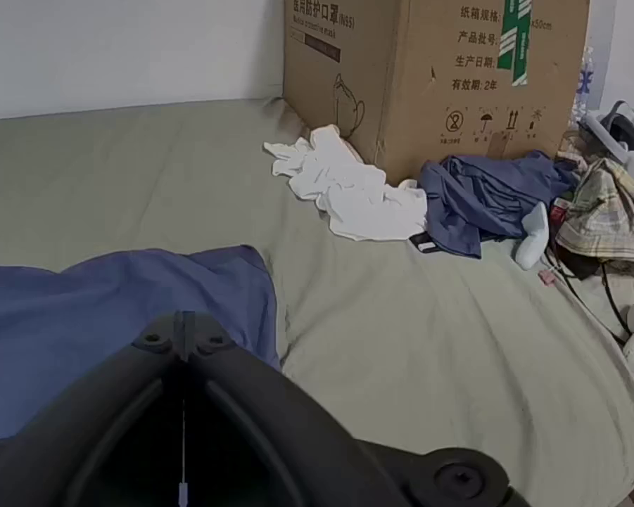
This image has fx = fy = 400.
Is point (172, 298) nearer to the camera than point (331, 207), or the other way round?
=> point (172, 298)
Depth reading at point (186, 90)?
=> approx. 105.1 centimeters
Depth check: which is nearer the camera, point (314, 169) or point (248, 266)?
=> point (248, 266)
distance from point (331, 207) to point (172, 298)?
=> approx. 29.7 centimeters
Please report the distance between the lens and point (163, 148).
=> approx. 79.3 centimeters
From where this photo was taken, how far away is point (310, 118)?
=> approx. 96.8 centimeters
